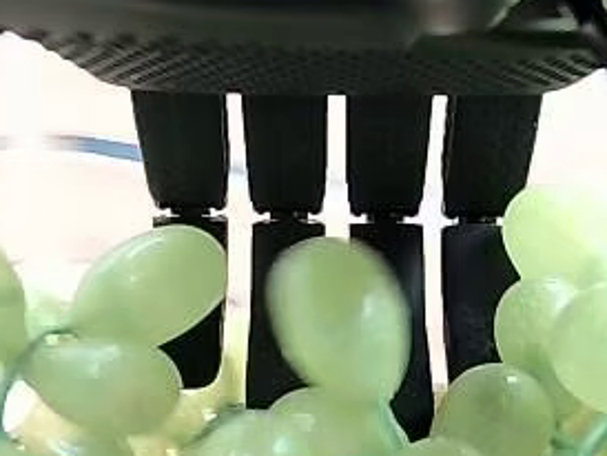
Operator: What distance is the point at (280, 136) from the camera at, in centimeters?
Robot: Close to 11.0 centimeters.
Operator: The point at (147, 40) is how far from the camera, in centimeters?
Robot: I'd estimate 6.9 centimeters.
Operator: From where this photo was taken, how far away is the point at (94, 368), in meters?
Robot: About 0.089 meters.
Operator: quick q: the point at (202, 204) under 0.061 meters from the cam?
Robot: No
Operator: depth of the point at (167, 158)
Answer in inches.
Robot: Approximately 4.5 inches.
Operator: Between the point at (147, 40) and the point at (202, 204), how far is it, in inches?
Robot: That's roughly 2.2 inches.
